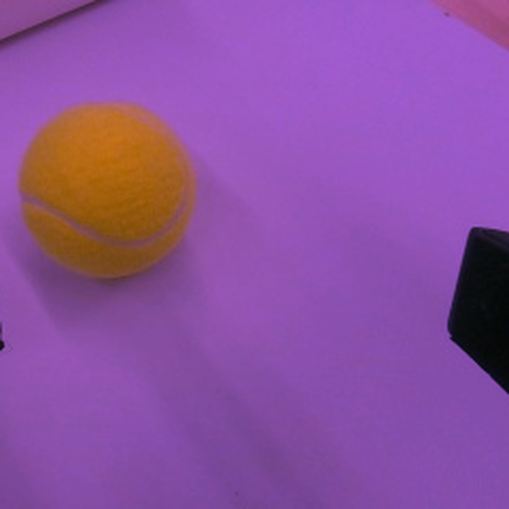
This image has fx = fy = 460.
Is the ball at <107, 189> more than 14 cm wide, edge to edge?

no

